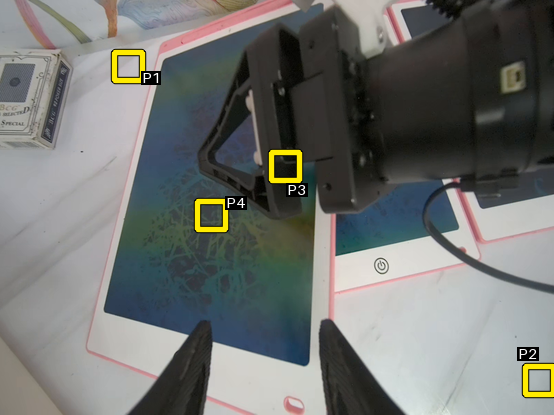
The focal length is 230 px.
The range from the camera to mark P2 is 0.20 m.
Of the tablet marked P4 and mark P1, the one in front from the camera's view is the tablet marked P4.
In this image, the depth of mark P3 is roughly 0.09 m.
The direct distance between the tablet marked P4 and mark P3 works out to 0.08 m.
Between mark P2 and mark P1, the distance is 0.46 m.
